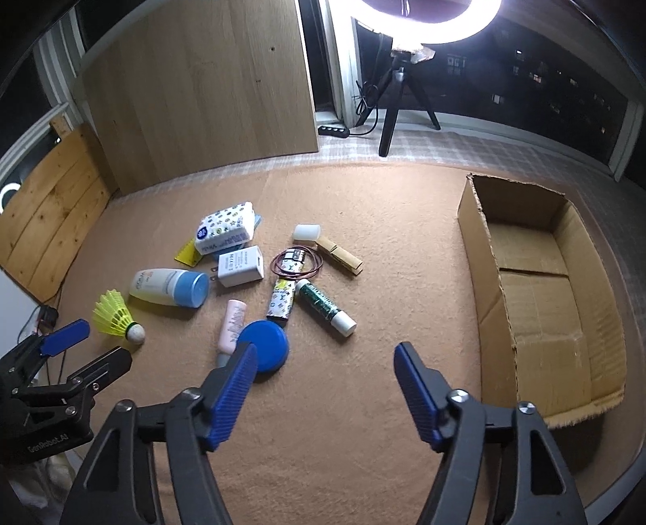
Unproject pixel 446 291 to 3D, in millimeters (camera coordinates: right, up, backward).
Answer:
(124, -11, -230)

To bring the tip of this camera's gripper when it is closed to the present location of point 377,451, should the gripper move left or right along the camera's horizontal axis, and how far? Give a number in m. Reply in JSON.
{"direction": "right", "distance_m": 0.043}

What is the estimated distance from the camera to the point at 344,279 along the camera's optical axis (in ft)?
0.838

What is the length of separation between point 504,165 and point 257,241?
1.486 ft

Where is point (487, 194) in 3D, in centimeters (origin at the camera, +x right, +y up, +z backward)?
(19.6, 10.3, -23.9)

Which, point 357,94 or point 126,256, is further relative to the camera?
point 357,94

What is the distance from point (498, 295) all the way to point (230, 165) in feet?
1.598

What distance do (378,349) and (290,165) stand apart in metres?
0.335

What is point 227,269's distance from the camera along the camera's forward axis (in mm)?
256

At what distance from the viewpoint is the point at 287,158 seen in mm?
411

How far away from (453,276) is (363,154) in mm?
265

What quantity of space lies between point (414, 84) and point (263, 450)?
1.892ft

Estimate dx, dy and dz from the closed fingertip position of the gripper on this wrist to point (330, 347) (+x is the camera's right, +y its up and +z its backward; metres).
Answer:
(0.005, -0.024, -0.090)

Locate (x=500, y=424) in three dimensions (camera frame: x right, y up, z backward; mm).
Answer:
(59, -48, -57)

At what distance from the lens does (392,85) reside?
30.5 centimetres

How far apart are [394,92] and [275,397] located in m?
0.453

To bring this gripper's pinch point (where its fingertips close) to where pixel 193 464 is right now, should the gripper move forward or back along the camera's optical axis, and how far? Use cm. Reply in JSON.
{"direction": "back", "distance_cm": 8.6}

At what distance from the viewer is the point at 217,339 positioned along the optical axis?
0.239m

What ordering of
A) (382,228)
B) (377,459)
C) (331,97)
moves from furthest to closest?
(331,97)
(382,228)
(377,459)

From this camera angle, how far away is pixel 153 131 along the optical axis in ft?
1.212

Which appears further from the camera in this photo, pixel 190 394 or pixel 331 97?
pixel 331 97

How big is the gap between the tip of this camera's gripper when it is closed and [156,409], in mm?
89

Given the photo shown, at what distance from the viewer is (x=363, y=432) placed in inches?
6.87

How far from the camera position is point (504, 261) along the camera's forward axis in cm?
22.9

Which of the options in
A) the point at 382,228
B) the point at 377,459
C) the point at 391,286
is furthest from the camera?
the point at 382,228

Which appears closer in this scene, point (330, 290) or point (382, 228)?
point (330, 290)

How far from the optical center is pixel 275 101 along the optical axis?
0.338 metres
